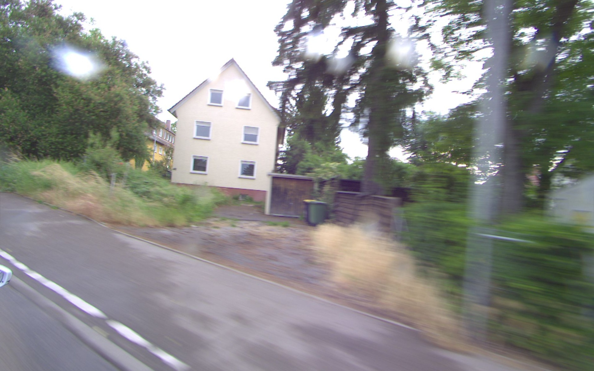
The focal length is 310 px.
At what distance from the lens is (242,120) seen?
977 inches

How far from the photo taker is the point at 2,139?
14.0 m

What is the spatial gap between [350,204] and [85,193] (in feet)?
28.9

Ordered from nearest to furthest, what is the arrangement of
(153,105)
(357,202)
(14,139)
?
(357,202) < (14,139) < (153,105)

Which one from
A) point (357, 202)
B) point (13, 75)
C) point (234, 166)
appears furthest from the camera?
point (234, 166)

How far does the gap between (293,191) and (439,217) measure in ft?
42.8

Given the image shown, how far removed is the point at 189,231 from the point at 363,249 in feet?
19.1

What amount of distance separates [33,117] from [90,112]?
3330 millimetres

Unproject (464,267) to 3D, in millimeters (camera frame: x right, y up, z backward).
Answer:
(1964, -838, -3612)

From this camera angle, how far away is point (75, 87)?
48.3ft

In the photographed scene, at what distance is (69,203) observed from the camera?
8.78 metres

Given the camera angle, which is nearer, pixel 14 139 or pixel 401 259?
pixel 401 259

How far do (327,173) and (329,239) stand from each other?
33.8 ft

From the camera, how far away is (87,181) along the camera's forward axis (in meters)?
10.3

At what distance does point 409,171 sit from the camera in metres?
16.1

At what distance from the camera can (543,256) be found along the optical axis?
10.3 feet

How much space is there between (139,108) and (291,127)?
44.3 feet

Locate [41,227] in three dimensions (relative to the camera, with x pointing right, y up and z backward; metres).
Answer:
(-5.39, -0.68, -6.40)

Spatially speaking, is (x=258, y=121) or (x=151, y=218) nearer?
(x=151, y=218)

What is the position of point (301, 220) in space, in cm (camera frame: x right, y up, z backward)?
(15, -132, -1567)

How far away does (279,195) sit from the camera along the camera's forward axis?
56.4 ft

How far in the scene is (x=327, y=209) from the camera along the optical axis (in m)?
13.3

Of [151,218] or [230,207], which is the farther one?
[230,207]
